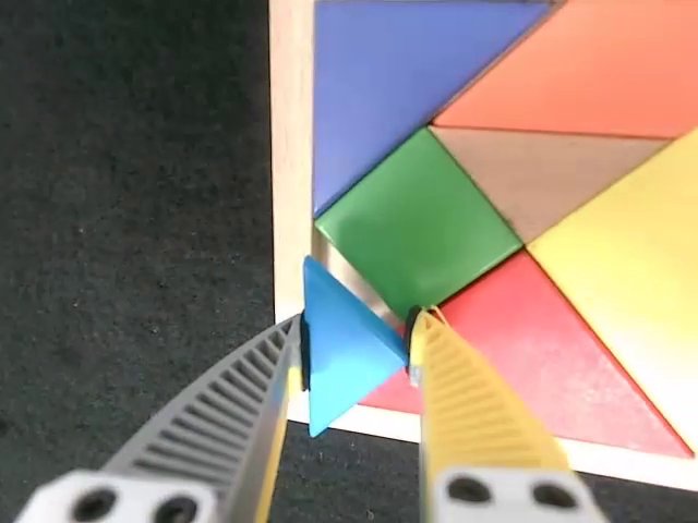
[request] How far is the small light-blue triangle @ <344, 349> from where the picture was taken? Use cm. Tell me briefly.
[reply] Roughly 11.5cm.
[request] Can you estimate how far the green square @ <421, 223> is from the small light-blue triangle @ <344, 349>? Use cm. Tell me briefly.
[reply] Estimated: 3.5cm.
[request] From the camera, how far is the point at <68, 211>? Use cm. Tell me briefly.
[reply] That's 14.1cm.
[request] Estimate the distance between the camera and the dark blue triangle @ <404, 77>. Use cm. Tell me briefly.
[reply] Approximately 10.9cm.
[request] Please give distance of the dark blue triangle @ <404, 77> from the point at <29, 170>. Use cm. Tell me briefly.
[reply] About 10.6cm.
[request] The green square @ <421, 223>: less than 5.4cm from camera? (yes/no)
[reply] no
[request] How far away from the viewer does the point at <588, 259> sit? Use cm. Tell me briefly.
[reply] Estimated at 11.1cm.
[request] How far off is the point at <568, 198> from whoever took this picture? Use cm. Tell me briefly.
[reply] 11.0cm.
